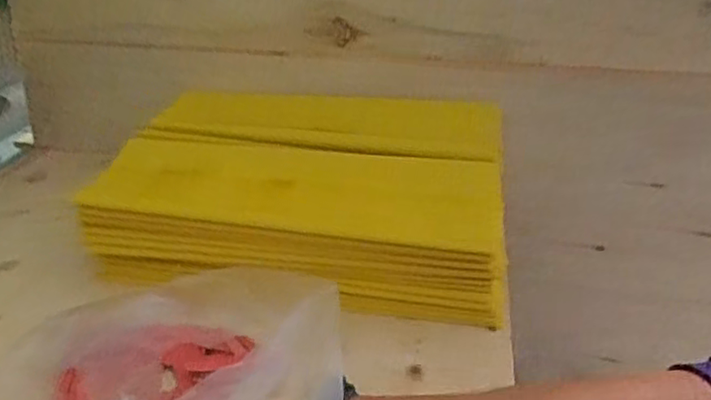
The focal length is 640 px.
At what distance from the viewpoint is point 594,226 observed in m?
0.800

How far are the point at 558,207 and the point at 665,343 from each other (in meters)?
0.237

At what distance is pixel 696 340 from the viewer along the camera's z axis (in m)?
0.840

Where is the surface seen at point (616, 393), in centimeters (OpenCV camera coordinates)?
(13.2, 9.8, 33.7)

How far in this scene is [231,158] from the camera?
2.025 ft

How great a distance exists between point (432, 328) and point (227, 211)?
20.1cm

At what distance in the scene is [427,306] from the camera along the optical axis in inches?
21.76

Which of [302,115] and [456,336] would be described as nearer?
[456,336]

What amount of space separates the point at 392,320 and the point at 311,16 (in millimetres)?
355

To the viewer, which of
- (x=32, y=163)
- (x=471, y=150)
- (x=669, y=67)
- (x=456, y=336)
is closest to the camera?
(x=456, y=336)

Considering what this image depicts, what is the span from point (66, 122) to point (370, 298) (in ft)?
1.933

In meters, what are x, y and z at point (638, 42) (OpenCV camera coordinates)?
(0.317, -0.177, 0.751)

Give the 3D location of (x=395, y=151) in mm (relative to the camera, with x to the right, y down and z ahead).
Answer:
(38, -47, 628)

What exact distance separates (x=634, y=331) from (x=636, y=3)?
404mm

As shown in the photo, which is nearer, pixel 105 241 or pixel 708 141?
pixel 105 241

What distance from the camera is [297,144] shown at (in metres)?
0.653

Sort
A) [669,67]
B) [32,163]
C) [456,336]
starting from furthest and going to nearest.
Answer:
1. [32,163]
2. [669,67]
3. [456,336]

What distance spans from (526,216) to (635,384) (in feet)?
1.507

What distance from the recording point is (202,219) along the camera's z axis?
54.3 cm

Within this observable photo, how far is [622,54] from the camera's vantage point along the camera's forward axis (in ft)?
2.437

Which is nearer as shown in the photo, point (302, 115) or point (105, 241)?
point (105, 241)

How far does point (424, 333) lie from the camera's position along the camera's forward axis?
0.542 m

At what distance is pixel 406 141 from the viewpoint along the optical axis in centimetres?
64.0
